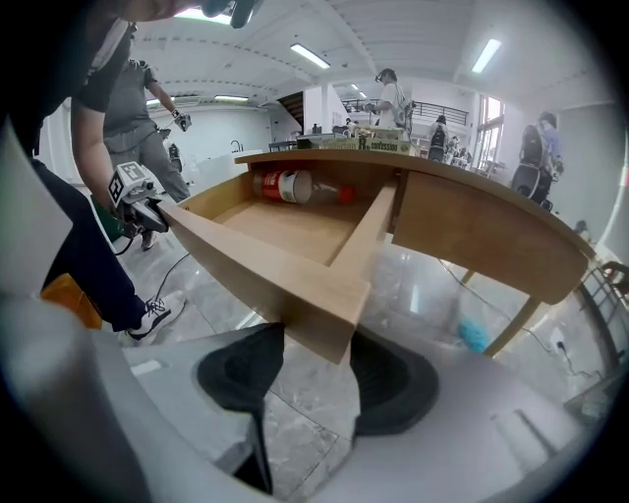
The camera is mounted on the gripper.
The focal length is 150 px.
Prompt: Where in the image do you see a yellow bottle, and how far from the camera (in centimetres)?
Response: not in frame

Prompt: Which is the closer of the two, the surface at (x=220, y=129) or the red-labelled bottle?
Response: red-labelled bottle

